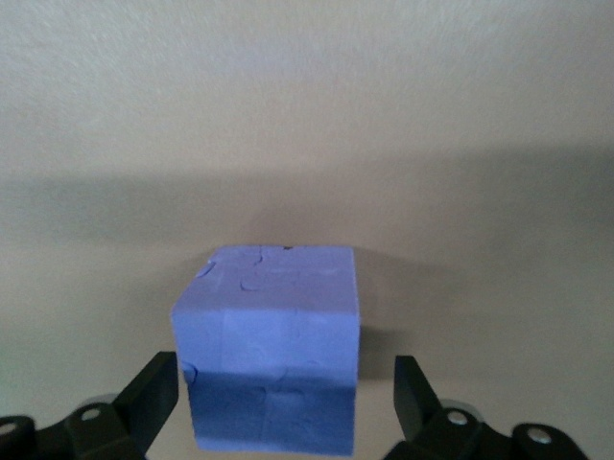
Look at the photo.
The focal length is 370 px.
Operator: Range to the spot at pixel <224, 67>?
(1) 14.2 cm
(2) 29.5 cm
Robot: 1
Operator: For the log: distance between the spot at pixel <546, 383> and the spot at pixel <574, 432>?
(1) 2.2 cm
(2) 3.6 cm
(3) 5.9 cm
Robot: 2
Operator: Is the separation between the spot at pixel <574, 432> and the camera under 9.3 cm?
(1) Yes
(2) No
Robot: 2
